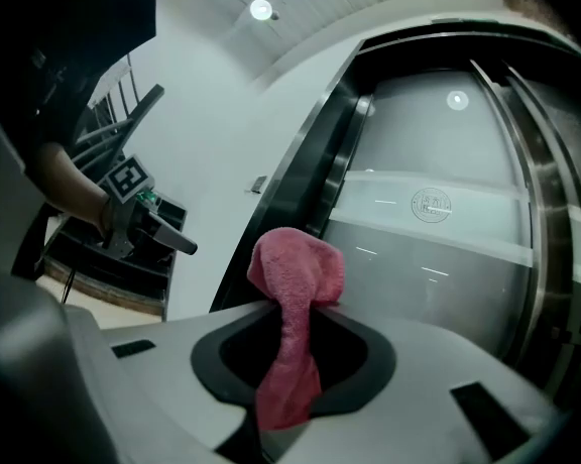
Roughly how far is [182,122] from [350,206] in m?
3.557

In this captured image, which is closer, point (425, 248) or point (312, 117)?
point (425, 248)

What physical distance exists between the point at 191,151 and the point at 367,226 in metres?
3.349

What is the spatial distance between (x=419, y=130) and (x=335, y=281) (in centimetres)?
77.2

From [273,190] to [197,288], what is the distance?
73.0 centimetres

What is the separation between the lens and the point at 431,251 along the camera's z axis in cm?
34.2

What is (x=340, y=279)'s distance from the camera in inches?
4.25

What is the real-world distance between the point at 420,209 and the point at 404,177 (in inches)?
5.59

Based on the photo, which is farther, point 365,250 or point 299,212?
point 299,212

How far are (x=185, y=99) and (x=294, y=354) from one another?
158.42 inches

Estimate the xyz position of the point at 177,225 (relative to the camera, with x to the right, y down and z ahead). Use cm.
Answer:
(-155.4, -7.1, 182.7)

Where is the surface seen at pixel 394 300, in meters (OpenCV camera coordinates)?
(0.298, 0.201, 0.370)

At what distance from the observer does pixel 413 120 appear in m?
0.476

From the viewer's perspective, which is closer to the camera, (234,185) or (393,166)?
(393,166)

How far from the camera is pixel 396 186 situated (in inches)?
18.38

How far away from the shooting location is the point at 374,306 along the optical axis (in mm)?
400

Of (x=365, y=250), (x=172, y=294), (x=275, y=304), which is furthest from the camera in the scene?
(x=172, y=294)

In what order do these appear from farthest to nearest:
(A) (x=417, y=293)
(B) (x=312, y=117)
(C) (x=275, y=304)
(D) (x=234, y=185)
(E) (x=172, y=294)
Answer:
(E) (x=172, y=294) > (D) (x=234, y=185) > (B) (x=312, y=117) > (A) (x=417, y=293) > (C) (x=275, y=304)

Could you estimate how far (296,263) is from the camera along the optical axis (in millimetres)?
105

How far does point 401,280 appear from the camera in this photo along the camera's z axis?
0.375 meters

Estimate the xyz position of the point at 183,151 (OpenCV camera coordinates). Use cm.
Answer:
(-212.0, -153.6, 241.5)

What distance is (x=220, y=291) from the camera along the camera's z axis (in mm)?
537

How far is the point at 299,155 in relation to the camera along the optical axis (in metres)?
0.575
